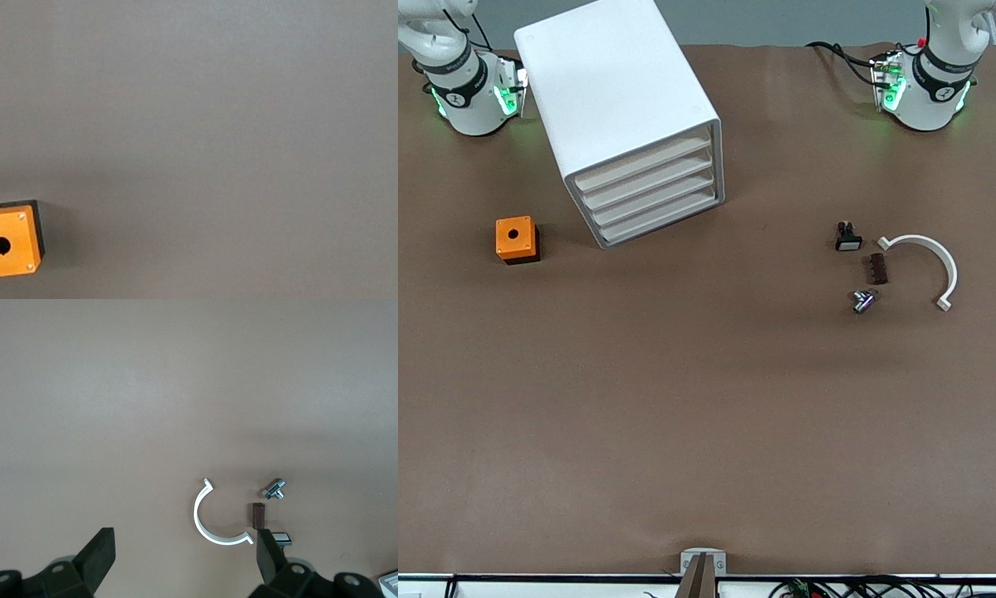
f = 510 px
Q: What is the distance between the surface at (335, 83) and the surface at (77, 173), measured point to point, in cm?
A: 34.3 centimeters
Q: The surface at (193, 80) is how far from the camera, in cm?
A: 63.8 centimeters
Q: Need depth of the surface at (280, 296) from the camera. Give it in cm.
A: 69.1 centimeters
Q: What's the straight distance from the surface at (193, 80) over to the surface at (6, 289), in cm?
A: 37.2 centimeters
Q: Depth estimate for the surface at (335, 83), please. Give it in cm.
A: 65.5 centimeters
